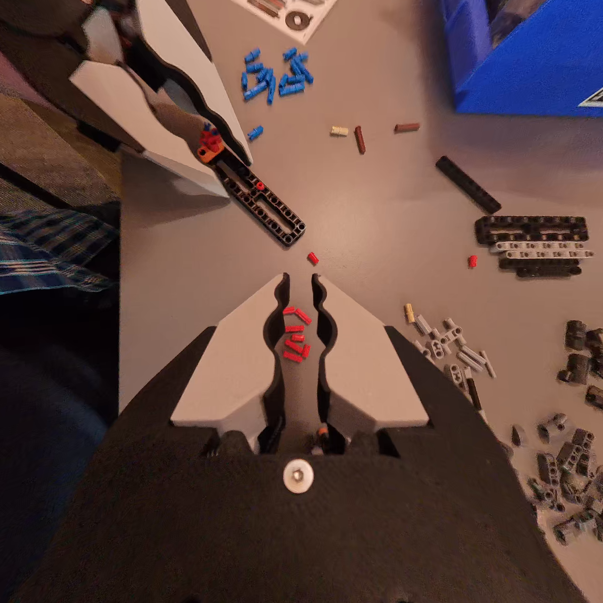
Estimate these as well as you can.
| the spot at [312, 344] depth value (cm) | 20.6 |
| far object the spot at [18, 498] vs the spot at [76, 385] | spot at [76, 385] |
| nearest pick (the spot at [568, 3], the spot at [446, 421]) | spot at [446, 421] |
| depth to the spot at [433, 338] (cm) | 21.5 |
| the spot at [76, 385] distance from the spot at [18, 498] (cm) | 6.4 |
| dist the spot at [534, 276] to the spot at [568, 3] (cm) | 18.1 |
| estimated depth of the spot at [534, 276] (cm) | 22.7 |
